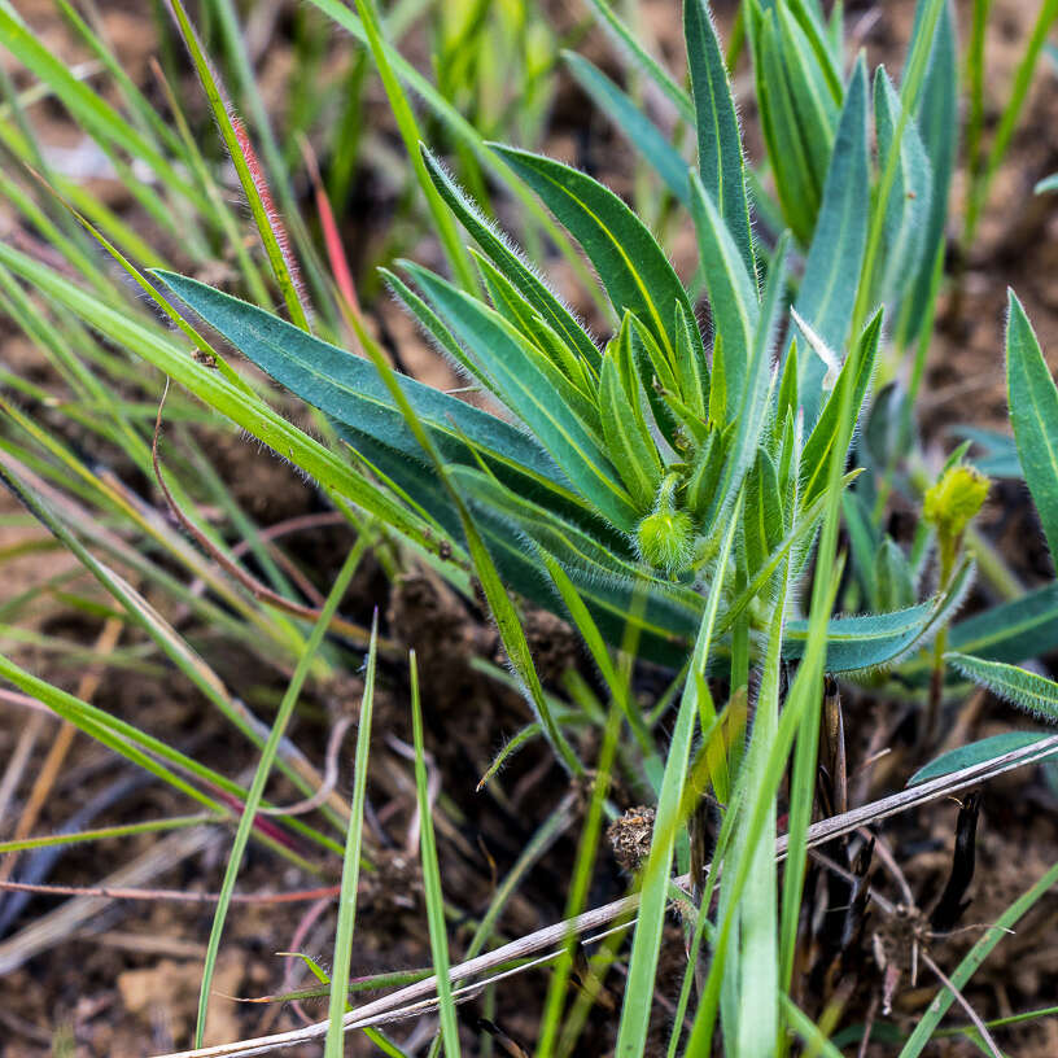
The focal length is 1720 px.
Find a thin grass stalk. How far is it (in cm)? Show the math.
Location: (266, 774)
Opposite edges: (195, 1041), (361, 537)
Size in pixels = sqrt((361 - 195)**2 + (1041 - 537)**2) = 531 px
Physical size ~ 6.3 cm
Distance from the camera = focal length * physical size / size in pixels = 1720 * 6.3 / 531 = 20.4 cm
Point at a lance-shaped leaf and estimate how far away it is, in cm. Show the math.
Location: (367, 392)
Opposite edges: (154, 275), (584, 506)
Size in pixels = sqrt((584 - 154)**2 + (506 - 275)**2) = 488 px
Physical size ~ 5.7 cm
Distance from the camera = focal length * physical size / size in pixels = 1720 * 5.7 / 488 = 20.1 cm
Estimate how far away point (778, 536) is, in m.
0.20
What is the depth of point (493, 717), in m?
0.25
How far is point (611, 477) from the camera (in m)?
0.20
